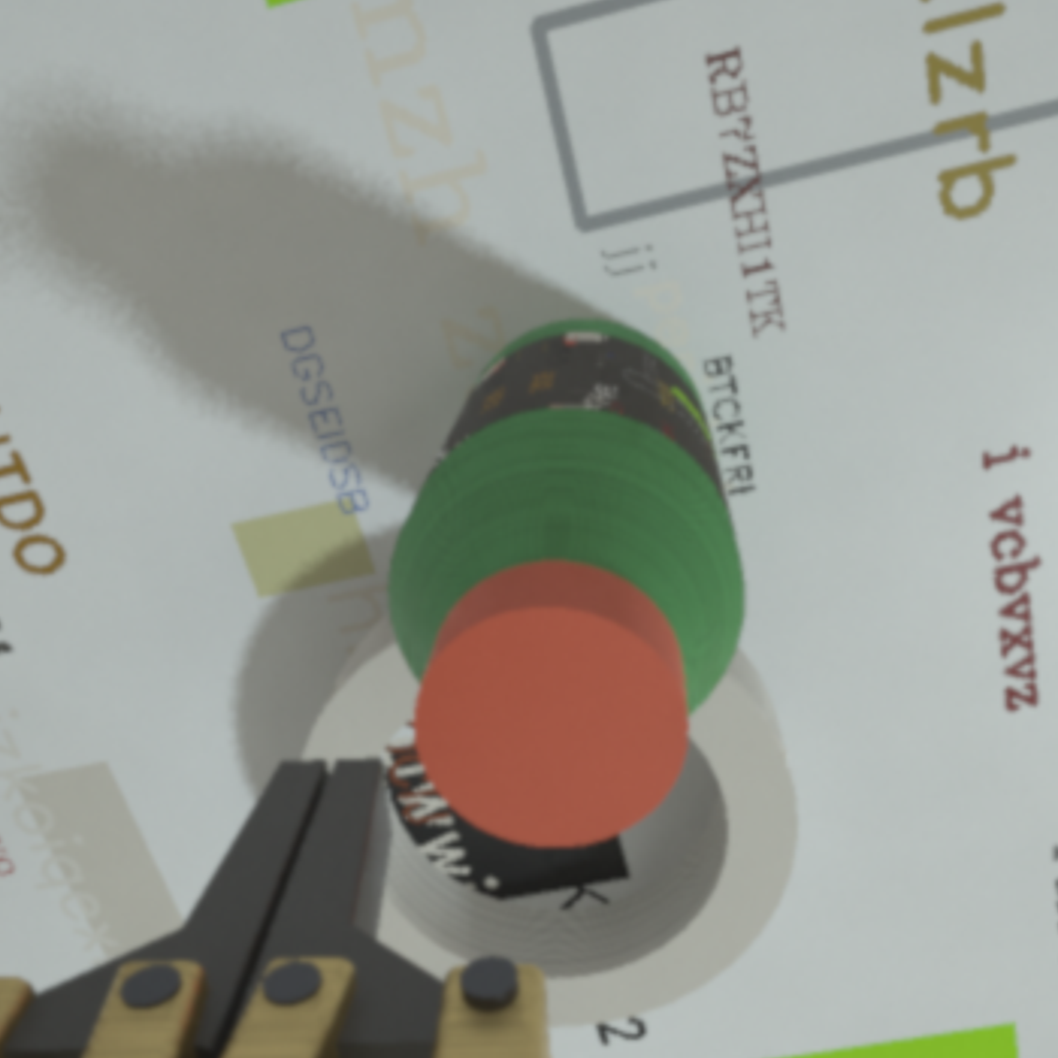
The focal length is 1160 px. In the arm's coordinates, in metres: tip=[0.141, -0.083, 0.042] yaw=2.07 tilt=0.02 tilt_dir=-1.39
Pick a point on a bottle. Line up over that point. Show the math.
Bottle: pixel (566, 587)
Where the gripper would land: (399, 647)
Offset right in the picture ~ 0.025 m
Offset up in the picture ~ 0.021 m
Picture right, in the arm's axes = (cos(yaw), sin(yaw)) = (cos(2.07), sin(2.07)) = (-0.479, 0.878)
Picture up, in the arm's axes = (-sin(yaw), cos(yaw)) = (-0.878, -0.479)
Move = offset right * picture right + offset up * picture up = 0.025 * (-0.479, 0.878) + 0.021 * (-0.878, -0.479) = (-0.030, 0.012) m
Target = tip + move = (0.141, -0.083) + (-0.030, 0.012) = (0.111, -0.071) m
Length of the move = sqrt((-0.030)**2 + 0.012**2) = 0.032 m
Already lined up (within 0.02 m)? 0.032 >= 0.02, so no
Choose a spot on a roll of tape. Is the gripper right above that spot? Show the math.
Roll of tape: pixel (603, 938)
Where the gripper would land: (399, 647)
Offset right in the picture ~ 0.024 m
Offset up in the picture ~ -0.106 m
Picture right, in the arm's axes = (cos(yaw), sin(yaw)) = (cos(2.07), sin(2.07)) = (-0.479, 0.878)
Picture up, in the arm's axes = (-sin(yaw), cos(yaw)) = (-0.878, -0.479)
Move = offset right * picture right + offset up * picture up = 0.024 * (-0.479, 0.878) + (-0.106) * (-0.878, -0.479) = (0.082, 0.072) m
Target = tip + move = (0.141, -0.083) + (0.082, 0.072) = (0.223, -0.011) m
Length of the move = sqrt(0.082**2 + 0.072**2) = 0.109 m
Lined up (within 0.02 m)? 0.109 >= 0.02, so no
